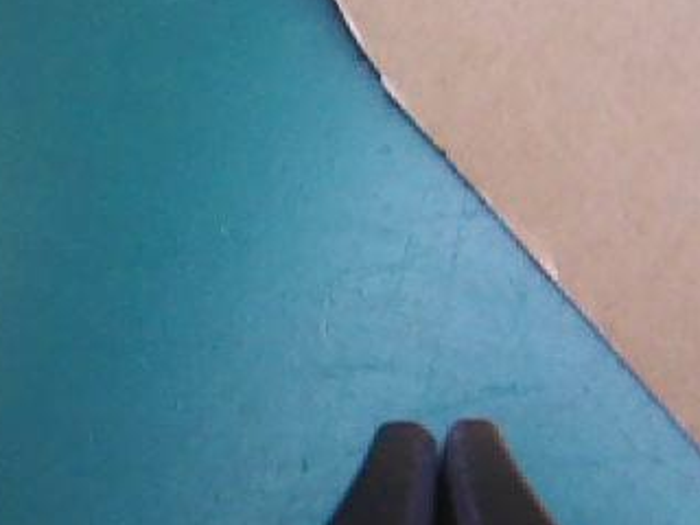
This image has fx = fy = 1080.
How far apart, point to point, are the surface at (x=353, y=211) and the surface at (x=141, y=340)? (in cm) Just the number.
5.7
10 centimetres: is the surface at (x=141, y=340) farther than that from the camera?
Yes
What distance is there between the surface at (x=215, y=309) and the surface at (x=488, y=79)? (in cm) Just the number.
8.5
What distance separates the surface at (x=694, y=189) from the camera? (in cm) Just the number.
24.8
Please tell me the depth of the surface at (x=215, y=309) as seen from the camera. (in cm) Just the number.
25.5
does the surface at (x=353, y=211) exceed 47 centimetres in distance from the camera
No
What is the distance between the camera and the surface at (x=263, y=222)? (in cm) Just the number.
25.7
